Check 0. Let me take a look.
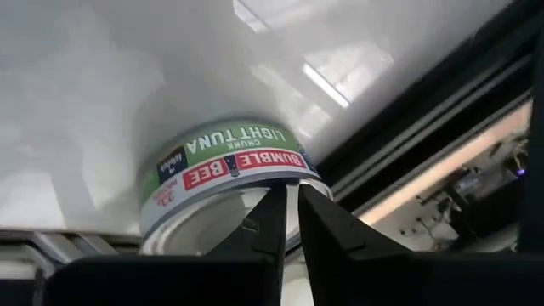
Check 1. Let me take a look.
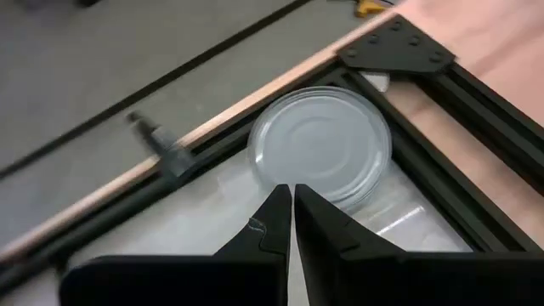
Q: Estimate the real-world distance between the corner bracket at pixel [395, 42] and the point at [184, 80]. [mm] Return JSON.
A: {"result_mm": 1299}
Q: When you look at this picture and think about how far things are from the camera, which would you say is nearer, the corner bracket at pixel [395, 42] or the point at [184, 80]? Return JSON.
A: {"result": "corner bracket at pixel [395, 42]"}
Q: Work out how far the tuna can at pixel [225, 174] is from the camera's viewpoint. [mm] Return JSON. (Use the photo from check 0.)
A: {"result_mm": 106}
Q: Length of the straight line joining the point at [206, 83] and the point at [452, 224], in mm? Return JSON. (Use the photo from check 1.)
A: {"result_mm": 1298}
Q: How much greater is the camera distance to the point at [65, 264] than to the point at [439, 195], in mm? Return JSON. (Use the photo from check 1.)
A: {"result_mm": 60}
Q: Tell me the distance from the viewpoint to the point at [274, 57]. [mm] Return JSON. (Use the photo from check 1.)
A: {"result_mm": 1302}
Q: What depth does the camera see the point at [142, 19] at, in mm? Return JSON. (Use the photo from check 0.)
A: {"result_mm": 86}
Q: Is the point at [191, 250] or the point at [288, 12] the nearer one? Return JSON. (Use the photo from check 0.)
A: {"result": "point at [288, 12]"}
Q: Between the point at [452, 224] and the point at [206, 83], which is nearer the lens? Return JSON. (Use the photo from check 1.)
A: {"result": "point at [452, 224]"}
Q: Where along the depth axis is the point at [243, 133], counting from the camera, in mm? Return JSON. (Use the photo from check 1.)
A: {"result_mm": 230}
